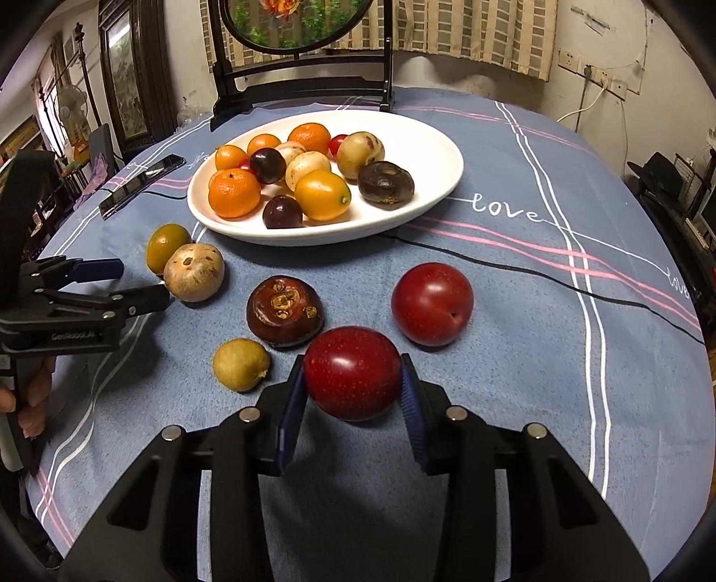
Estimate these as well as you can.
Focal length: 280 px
Input: I need the width of the red fruit at x=351, y=366.
Output: ~1.4 inches.
Input: Now determine: the tan round fruit at x=195, y=269 or the black stand at x=232, y=101, which is farther from the camera?
Output: The black stand.
Input: I need to know which of the red fruit at x=351, y=366 and the white plate at x=416, y=146 is farther from the camera.
Output: The white plate.
